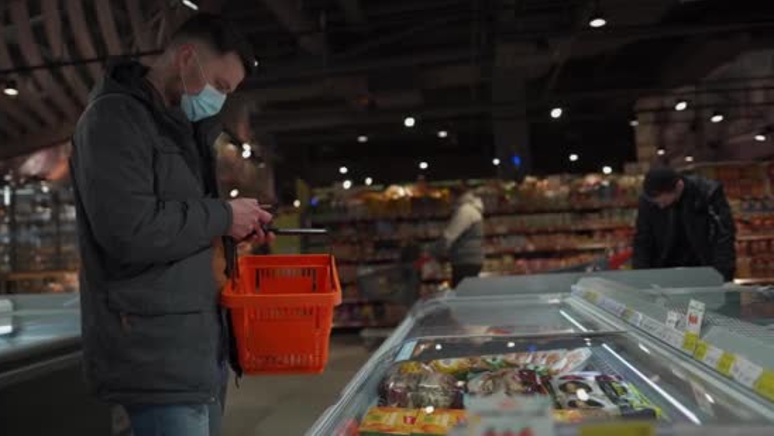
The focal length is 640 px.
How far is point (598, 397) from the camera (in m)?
1.41
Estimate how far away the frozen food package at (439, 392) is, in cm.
150.7
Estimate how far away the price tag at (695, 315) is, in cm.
158.7
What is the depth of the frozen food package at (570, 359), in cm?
174.0
